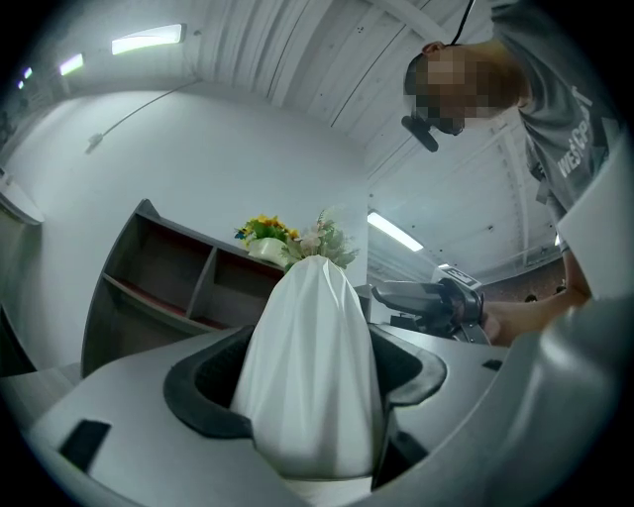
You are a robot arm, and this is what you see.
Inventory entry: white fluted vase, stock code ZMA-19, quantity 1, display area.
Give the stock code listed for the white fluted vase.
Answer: ZMA-19
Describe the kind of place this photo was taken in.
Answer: It is an indoor space with pale walls, a ribbed white ceiling and bright strip lights.
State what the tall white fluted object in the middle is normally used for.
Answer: It is normally used for holding flowers or as a decoration.
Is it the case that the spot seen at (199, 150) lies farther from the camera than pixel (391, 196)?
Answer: nope
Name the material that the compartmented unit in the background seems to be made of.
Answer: Possibly painted or laminated wood
